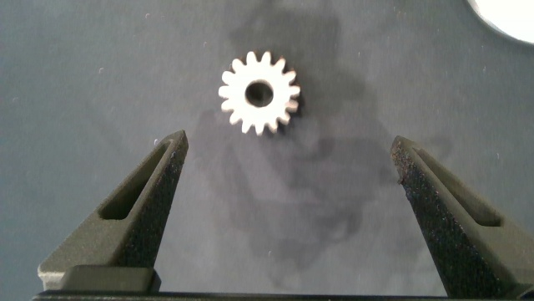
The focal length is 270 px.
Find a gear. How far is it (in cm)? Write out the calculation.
Position in the image: (259, 80)
Edge pixels: (219, 93), (299, 93)
Size in pixels = 299 − 219 = 80 px
Actual size ≈ 4.2 cm
Depth = focal length × actual size / size in pixels = 270 × 4.2 / 80 = 14.2 cm
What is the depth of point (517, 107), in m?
0.165
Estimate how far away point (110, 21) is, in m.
0.153
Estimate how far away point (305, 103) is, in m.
0.168
